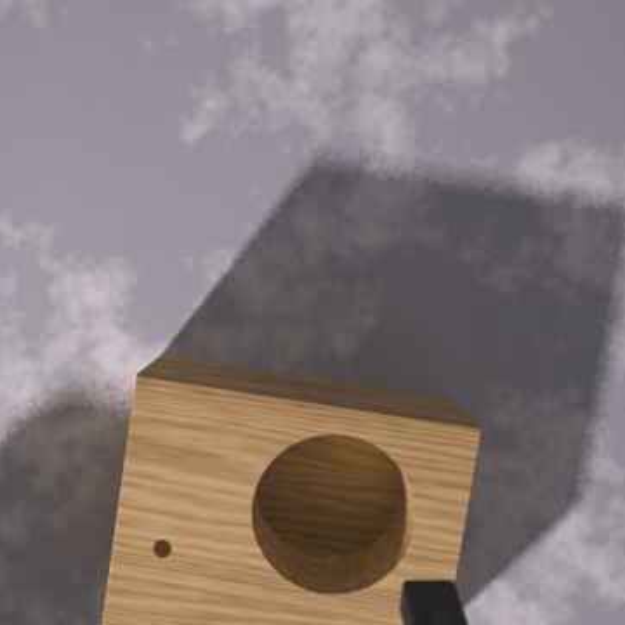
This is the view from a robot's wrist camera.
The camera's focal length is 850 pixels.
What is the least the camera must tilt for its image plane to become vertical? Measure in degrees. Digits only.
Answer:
86
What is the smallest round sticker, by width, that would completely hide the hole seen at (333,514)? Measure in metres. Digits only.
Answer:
0.05
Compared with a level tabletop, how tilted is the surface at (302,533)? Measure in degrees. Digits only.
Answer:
0
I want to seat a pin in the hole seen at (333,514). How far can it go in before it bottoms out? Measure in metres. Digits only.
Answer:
0.03
